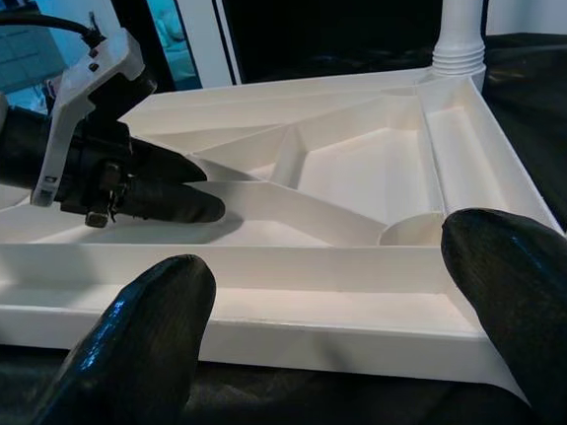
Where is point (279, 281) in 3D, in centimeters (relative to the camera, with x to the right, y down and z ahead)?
(-0.2, 3.3, 19.5)

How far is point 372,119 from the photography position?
360 mm

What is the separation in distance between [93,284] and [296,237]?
0.381 feet

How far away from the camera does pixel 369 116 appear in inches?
14.11

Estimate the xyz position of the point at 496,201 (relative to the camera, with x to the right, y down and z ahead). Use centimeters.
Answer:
(11.7, -0.6, 21.7)

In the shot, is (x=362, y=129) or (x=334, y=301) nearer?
(x=334, y=301)

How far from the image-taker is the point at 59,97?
0.212 metres

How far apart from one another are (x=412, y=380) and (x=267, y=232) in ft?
0.401

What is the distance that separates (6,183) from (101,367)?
212mm

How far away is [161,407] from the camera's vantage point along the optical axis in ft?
0.231

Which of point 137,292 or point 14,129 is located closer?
point 137,292

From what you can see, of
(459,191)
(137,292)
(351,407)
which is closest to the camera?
(137,292)

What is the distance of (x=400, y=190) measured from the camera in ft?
0.910

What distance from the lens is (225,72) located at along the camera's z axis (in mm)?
884

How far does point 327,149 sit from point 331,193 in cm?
7.3

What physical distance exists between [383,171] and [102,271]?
0.205 meters

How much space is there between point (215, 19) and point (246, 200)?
0.725m

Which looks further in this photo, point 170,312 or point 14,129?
point 14,129

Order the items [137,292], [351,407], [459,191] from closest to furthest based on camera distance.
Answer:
[137,292] → [351,407] → [459,191]

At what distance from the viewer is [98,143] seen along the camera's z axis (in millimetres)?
231

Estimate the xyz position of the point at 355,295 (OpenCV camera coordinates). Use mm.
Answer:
(33, 38, 182)

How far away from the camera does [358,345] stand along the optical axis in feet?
0.542

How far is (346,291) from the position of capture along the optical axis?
0.186m
